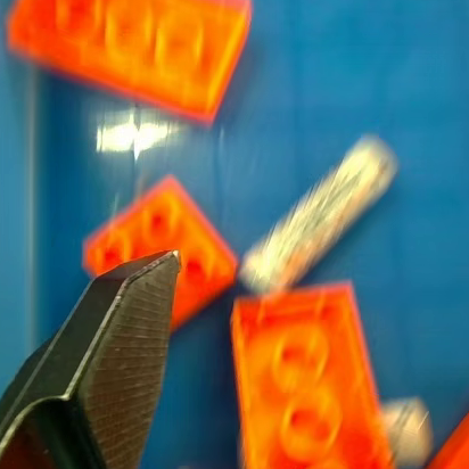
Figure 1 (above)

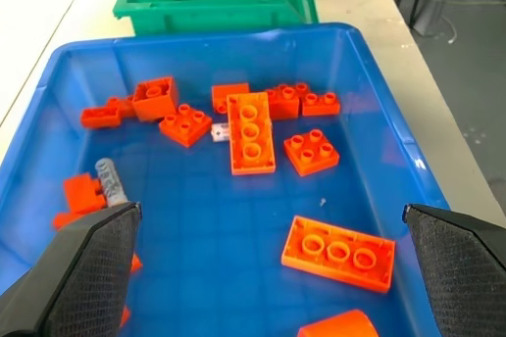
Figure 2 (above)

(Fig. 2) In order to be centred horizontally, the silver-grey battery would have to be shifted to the right.
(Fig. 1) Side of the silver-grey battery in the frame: right.
